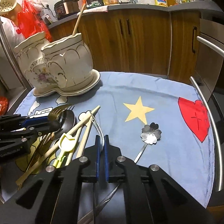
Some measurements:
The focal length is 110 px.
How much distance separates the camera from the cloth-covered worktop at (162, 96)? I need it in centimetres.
17.4cm

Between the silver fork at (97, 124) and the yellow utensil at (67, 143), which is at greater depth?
the silver fork

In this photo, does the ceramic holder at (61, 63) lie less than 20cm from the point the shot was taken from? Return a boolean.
true

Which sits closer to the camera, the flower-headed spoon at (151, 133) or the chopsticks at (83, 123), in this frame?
the flower-headed spoon

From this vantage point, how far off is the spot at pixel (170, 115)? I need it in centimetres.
14.8cm

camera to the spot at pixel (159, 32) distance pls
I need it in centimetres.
64.3cm

